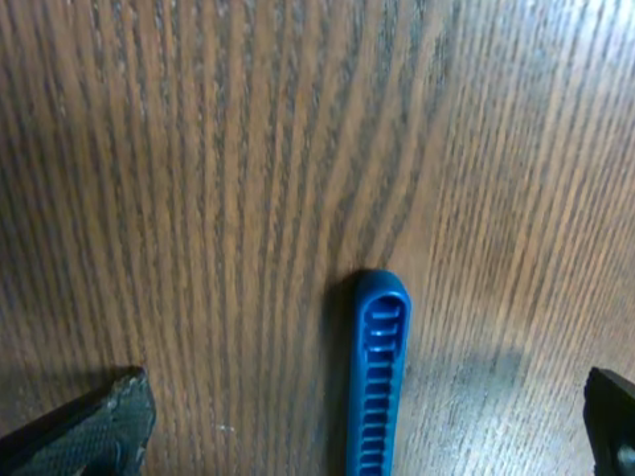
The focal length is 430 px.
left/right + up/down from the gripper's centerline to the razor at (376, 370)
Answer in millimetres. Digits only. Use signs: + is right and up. 4, 5
